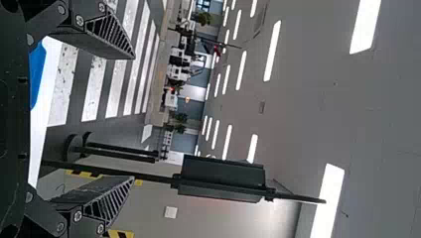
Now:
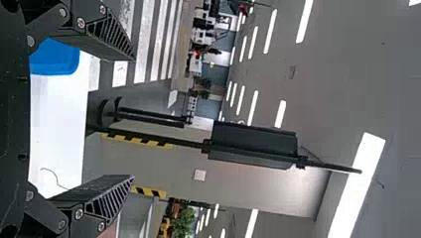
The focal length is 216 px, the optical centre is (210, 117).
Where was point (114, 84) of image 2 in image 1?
[84, 119]
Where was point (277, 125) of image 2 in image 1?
[250, 158]
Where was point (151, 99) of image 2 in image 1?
[123, 134]
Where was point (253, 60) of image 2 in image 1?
[227, 96]
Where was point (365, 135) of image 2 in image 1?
[328, 166]
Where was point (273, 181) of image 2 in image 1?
[246, 216]
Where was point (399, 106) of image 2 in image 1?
[352, 139]
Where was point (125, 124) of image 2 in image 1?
[92, 160]
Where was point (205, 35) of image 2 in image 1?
[180, 71]
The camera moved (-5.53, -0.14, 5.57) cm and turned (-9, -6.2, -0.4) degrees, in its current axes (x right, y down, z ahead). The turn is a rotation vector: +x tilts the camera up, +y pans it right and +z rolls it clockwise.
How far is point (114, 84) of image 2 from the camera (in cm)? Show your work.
Match in image 1: (84, 119)
Lens distortion: small
Without the rotation = (84, 119) rotated by (9, 6.2, 0.4) degrees = (113, 85)
Parallax in x = 113 - 114 = -1 px, too small to triangulate
Depth by eye ~ 243.0 cm
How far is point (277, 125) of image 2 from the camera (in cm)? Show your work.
Match in image 1: (250, 158)
Lens distortion: small
Without the rotation = (250, 158) rotated by (9, 6.2, 0.4) degrees = (274, 125)
Parallax in x = 274 - 277 = -3 px, too small to triangulate
Depth by eye ~ 443.8 cm
